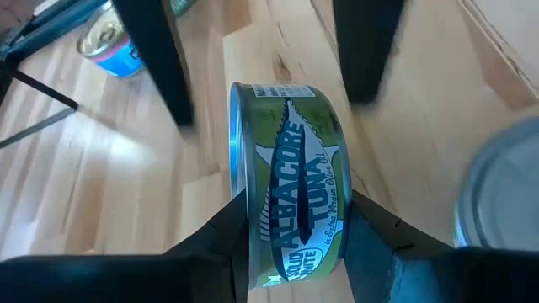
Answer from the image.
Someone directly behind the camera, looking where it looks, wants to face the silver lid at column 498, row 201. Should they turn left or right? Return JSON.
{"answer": "right"}
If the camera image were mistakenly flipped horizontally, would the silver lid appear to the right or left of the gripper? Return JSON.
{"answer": "left"}
